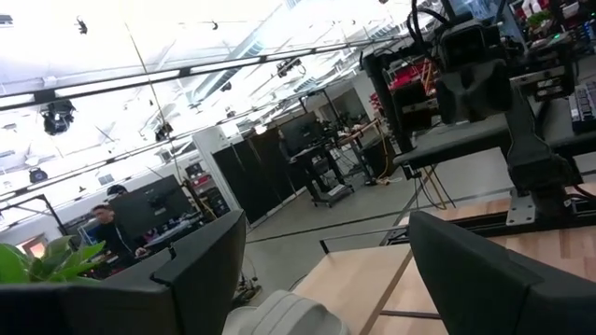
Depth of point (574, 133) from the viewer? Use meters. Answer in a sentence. The distance between the lens and point (574, 133) is 0.732 meters.
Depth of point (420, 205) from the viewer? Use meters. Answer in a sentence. The distance between the lens and point (420, 205) is 3.065 meters.
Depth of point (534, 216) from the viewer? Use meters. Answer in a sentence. The distance between the lens and point (534, 216) is 0.604 meters.
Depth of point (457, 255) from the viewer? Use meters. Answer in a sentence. The distance between the lens and point (457, 255) is 0.077 meters.
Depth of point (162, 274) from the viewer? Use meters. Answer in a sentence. The distance between the lens and point (162, 274) is 0.061 meters.
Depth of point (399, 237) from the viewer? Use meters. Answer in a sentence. The distance between the lens and point (399, 237) is 0.858 meters.
